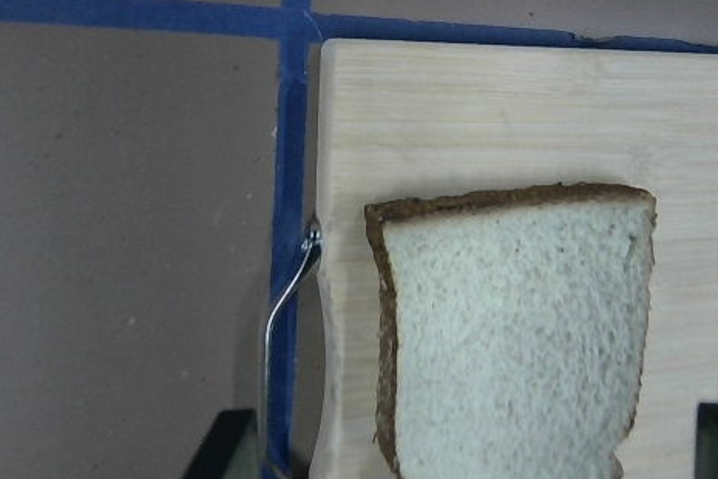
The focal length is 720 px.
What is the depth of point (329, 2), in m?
0.240
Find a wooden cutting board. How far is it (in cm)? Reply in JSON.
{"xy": [420, 119], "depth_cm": 24.2}
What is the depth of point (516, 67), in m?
0.250
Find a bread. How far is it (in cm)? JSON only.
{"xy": [516, 289], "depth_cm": 25.2}
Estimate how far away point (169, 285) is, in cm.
24.0
